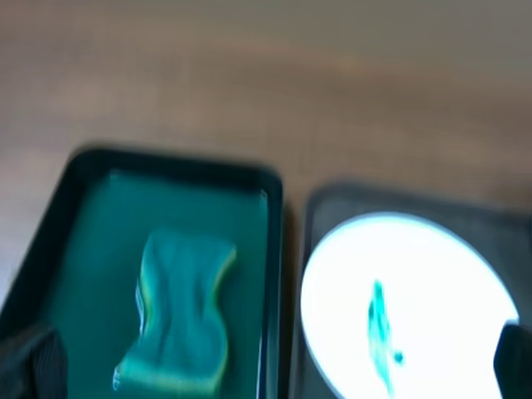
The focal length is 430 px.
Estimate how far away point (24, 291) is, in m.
0.304
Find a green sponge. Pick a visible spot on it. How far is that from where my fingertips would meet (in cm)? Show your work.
Where the fingertips would meet: at (276, 345), depth ≈ 9.5 cm
Green sponge: at (176, 359), depth ≈ 28.6 cm
Ahead = object depth - fingertip depth = 28.6 - 9.5 = 19.1 cm
Right of the fingertips ≈ -6.9 cm
Down from the fingertips ≈ 7.7 cm
Total distance = √(ahead² + right² + down²) = √(19.1² + (-6.9)² + 7.7²) = 21.7 cm
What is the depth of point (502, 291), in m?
0.372
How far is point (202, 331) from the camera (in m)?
0.302
